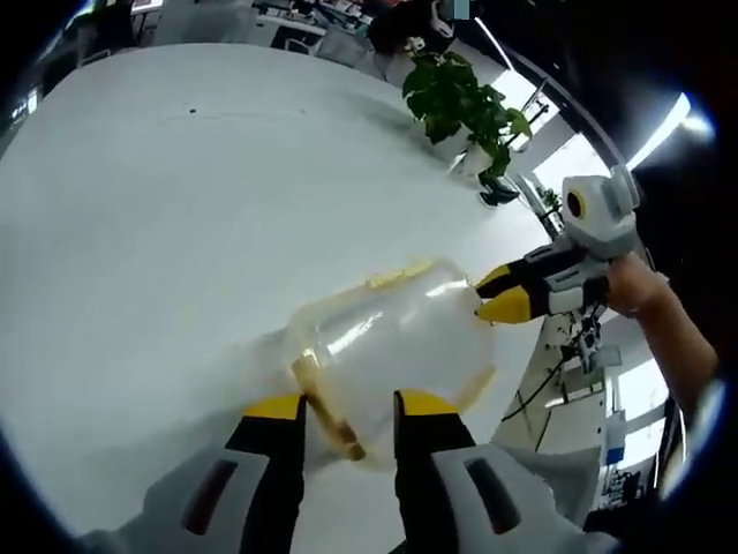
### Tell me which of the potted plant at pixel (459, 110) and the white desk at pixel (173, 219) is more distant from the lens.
potted plant

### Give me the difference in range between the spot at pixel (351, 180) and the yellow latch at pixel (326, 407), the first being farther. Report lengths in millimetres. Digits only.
210

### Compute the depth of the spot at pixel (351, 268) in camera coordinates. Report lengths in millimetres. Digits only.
247

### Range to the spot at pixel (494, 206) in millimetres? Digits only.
657

